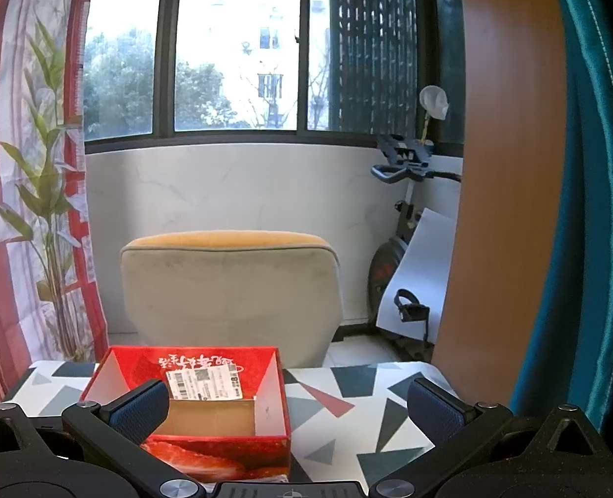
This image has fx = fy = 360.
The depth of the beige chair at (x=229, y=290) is 26.2 inches.
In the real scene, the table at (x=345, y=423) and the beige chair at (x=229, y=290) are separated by 12.9 inches, point to point.
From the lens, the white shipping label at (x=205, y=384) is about 24.6 inches away.
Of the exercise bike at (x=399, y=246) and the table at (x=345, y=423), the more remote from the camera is the exercise bike.
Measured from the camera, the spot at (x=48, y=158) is 30.4 inches away.
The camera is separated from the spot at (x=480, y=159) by 26.8 inches.
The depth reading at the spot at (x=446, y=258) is 57.2 inches.
